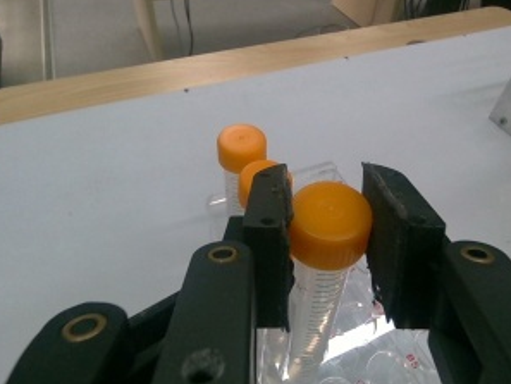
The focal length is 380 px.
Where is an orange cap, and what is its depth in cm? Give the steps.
Pixel: (243, 140)
Opposite edges: (217, 148), (265, 148)
Size in pixels = 265 - 217 = 48 px
Physical size ~ 2.0 cm
Distance = focal length * physical size / size in pixels = 380 * 2.0 / 48 = 15.8 cm
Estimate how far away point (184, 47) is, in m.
1.752
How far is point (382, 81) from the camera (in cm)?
42.5
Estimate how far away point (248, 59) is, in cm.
47.8
